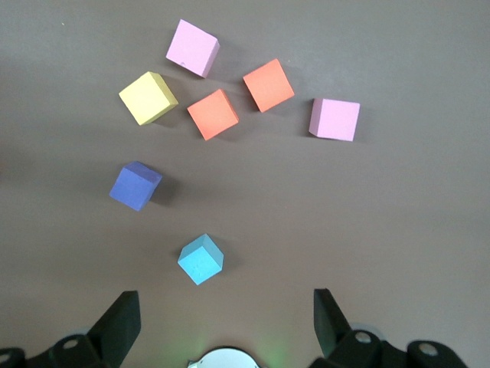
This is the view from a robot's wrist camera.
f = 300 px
From the image, the width of the blue matte foam cube at 136,182 is estimated at 6.2 centimeters.
The width across the orange block at 268,83 works out to 5.9 centimeters.
The real-world distance between the pink block at 193,50 and the pink matte foam cube at 334,118 is approximately 24.2 centimeters.
The scene depth at the blue matte foam cube at 136,182 is 50.4 centimeters.
